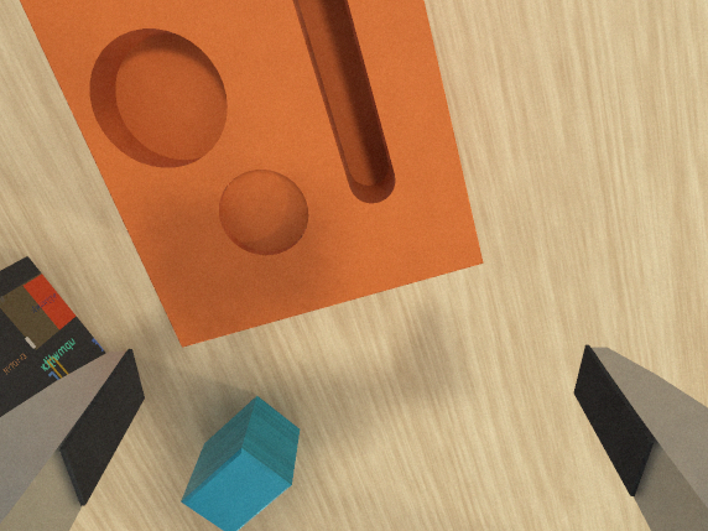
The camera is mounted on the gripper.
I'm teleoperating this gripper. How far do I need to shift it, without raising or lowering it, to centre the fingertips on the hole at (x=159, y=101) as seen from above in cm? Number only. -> 8.0
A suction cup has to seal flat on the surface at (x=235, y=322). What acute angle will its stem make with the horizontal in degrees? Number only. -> 90
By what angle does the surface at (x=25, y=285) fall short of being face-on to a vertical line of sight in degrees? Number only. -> 90
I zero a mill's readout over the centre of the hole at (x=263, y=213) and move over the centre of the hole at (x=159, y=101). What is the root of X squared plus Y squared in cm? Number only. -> 4.2
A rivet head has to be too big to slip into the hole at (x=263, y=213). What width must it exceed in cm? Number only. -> 2.7
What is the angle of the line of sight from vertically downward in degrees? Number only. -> 21
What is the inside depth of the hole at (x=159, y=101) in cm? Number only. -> 1.5
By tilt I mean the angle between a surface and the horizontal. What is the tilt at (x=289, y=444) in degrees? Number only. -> 90
